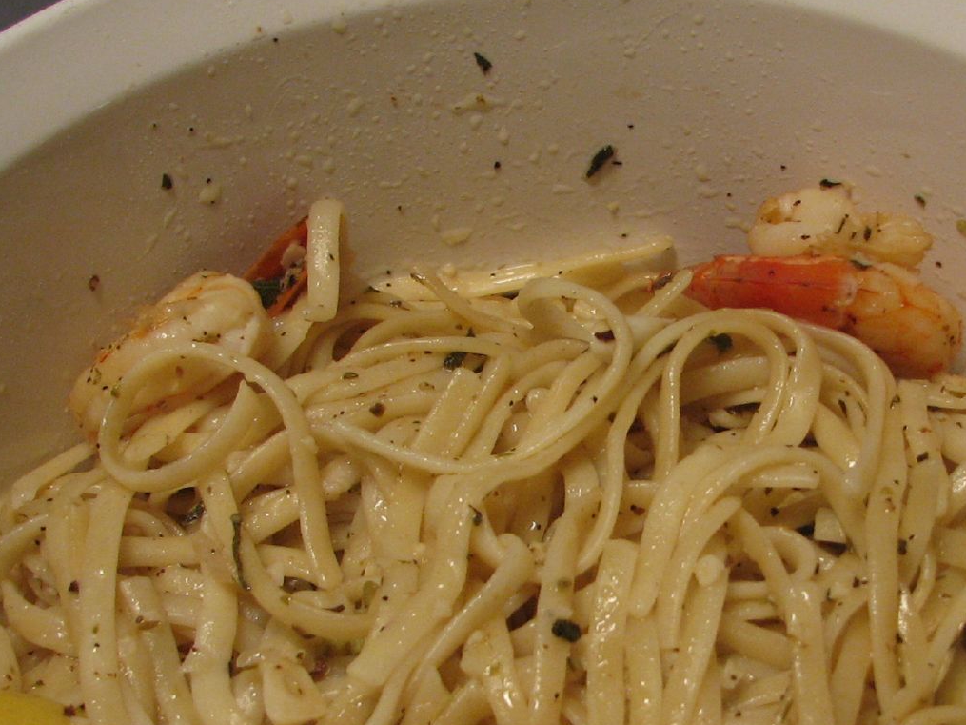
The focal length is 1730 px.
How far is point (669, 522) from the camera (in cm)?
25.0
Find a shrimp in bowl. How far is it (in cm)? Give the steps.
Location: (839, 278)
Endpoints: (701, 262), (960, 323)
Size in pixels = sqrt((960 - 701)^2 + (323 - 262)^2) = 266 px
Real size ≈ 4.2 cm
Depth = focal length * real size / size in pixels = 1730 * 4.2 / 266 = 27.3 cm
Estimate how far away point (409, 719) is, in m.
0.236
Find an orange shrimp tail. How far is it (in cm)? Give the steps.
Location: (779, 286)
Endpoints: (692, 280), (856, 292)
Size in pixels = sqrt((856 - 692)^2 + (292 - 280)^2) = 164 px
Real size ≈ 2.6 cm
Depth = focal length * real size / size in pixels = 1730 * 2.6 / 164 = 27.4 cm
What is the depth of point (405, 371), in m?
0.277
